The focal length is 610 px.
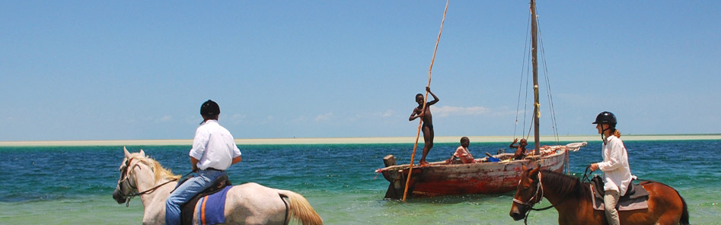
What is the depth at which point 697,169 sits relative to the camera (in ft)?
89.3

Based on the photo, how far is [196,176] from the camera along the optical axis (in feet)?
22.2

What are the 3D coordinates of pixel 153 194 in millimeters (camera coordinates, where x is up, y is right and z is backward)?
(-985, -2465, -7279)

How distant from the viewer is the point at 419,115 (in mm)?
14321

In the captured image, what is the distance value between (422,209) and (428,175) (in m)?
1.74

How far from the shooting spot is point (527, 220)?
437 inches

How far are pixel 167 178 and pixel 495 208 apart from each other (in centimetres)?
785

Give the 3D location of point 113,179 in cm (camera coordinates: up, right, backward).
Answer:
(-270, -989, -2447)

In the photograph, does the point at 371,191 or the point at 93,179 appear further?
the point at 93,179

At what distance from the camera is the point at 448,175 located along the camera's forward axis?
49.2ft

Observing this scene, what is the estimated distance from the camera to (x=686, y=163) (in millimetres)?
32267

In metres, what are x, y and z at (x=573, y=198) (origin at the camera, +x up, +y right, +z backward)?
(-1.17, 2.90, -8.27)

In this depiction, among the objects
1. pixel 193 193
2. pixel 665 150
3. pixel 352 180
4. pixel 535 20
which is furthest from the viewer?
pixel 665 150

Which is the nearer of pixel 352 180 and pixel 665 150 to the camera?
pixel 352 180

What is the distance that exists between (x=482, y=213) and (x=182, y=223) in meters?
7.09

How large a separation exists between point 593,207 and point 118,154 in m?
62.7

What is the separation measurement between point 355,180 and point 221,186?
16.9 meters

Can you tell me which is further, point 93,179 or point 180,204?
point 93,179

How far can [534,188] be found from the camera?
8159 mm

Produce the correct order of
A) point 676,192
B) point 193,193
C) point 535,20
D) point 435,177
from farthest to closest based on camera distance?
point 535,20 > point 435,177 > point 676,192 > point 193,193

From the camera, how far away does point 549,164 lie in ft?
58.9

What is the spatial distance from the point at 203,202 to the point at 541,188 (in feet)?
14.4

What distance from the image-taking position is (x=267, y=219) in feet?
21.9
